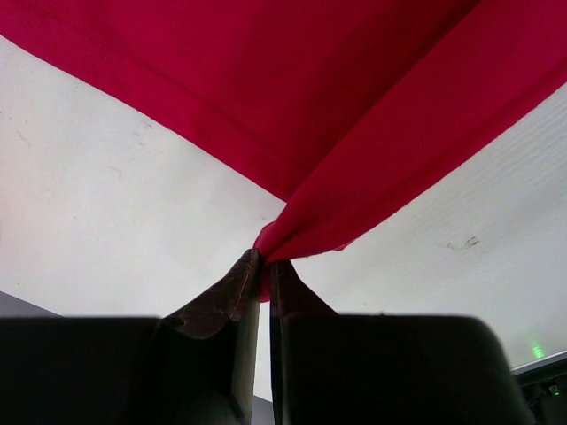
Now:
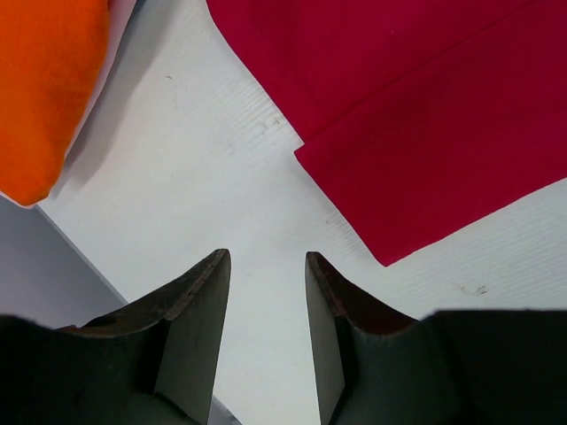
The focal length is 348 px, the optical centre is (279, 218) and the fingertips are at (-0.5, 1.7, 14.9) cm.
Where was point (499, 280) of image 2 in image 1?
[490, 226]
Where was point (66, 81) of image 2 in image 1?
out of view
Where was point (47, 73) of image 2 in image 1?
out of view
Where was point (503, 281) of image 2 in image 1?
[496, 226]
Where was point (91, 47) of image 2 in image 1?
out of view
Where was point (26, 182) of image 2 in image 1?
out of view
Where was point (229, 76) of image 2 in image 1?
[60, 88]
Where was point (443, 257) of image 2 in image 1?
[414, 219]
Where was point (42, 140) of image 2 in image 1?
out of view
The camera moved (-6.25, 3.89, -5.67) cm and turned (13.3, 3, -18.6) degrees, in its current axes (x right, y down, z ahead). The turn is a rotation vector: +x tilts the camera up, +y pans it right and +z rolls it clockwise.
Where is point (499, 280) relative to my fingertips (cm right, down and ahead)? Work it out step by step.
In image 1: (490, 226)
Lens distortion: small
Without the rotation = (490, 226) rotated by (-13.3, -3, 18.6) degrees = (450, 373)
Disparity in y = 373 - 280 = 93 px
Pixels from centre = 373 - 218 = 155 px
Depth = (focal length * move down - pixels from centre * move ahead) / disparity = (348 * 3.89 - 155 * (-5.67)) / 93 = (1353.72 - (-878.85)) / 93 = 2232.57 / 93 = 24.0 cm
Right of the camera ~ 15.4 cm
Down from the camera ~ 4.3 cm
Offset = (right, down, depth) - fingertips = (15.4, 4.3, 24.0) - (-0.5, 1.7, 14.9) = (15.9, 2.6, 9.1) cm
Between the fingers? no
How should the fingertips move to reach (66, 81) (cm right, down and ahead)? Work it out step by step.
In image 1: out of view, so can't triangulate
Estimated depth ~ 19.8 cm
Right of the camera ~ -12.4 cm
Down from the camera ~ -7.9 cm
Offset = (right, down, depth) - fingertips = (-12.4, -7.9, 19.8) - (-0.5, 1.7, 14.9) = (-11.9, -9.6, 4.9) cm
Between the fingers? no
